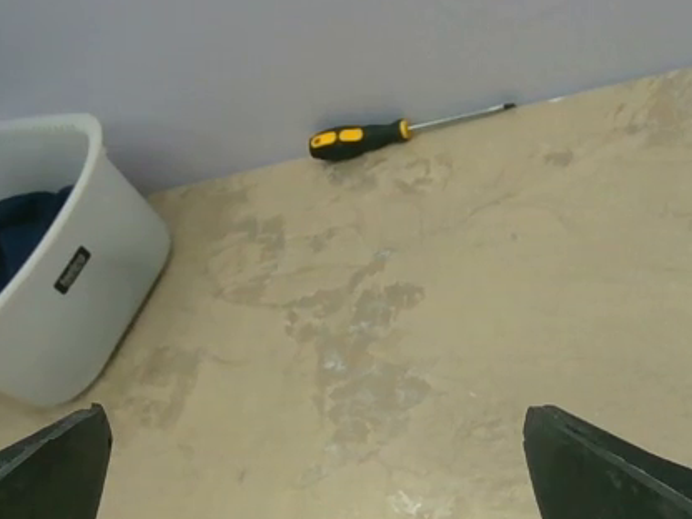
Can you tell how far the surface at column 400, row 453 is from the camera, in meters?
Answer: Its depth is about 0.488m.
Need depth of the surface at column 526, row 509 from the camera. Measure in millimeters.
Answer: Around 426mm.
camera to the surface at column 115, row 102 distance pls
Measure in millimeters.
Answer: 744mm, roughly.
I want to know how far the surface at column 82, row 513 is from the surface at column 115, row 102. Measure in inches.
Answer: About 26.8in.
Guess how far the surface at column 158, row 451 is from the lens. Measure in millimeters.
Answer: It's roughly 600mm from the lens.
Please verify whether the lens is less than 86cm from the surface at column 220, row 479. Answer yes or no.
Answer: Yes
